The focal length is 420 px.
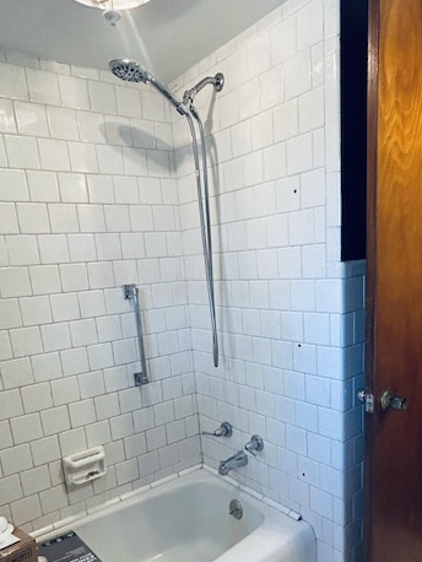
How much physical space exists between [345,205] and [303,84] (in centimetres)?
42

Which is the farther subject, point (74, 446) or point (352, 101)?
point (74, 446)

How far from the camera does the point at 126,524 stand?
1773 millimetres

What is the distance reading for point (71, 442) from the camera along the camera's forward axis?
5.62ft

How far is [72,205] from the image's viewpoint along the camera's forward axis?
181 centimetres

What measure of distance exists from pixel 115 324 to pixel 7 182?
66cm

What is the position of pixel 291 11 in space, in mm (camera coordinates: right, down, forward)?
(263, -828, 1563)

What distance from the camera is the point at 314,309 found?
149 centimetres

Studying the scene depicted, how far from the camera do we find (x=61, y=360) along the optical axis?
1725mm

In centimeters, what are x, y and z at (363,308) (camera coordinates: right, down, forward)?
(54, 11, 149)

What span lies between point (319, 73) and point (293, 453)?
1312 mm

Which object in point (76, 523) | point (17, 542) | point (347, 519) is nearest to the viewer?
point (17, 542)

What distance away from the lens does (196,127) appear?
6.60 ft

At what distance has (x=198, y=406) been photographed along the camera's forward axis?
211 centimetres

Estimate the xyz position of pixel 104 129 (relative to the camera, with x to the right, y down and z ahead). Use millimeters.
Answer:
(-429, -583, 1917)

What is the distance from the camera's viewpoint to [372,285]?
1.25 m

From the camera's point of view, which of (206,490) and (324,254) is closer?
(324,254)

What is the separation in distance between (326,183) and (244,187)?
0.39 meters

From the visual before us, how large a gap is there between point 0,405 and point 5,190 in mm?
792

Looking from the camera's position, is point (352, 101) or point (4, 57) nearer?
point (352, 101)

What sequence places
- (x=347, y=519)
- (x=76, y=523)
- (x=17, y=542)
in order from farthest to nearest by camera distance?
1. (x=76, y=523)
2. (x=347, y=519)
3. (x=17, y=542)

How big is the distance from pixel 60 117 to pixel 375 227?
1.27 metres

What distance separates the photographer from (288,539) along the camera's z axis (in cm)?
141
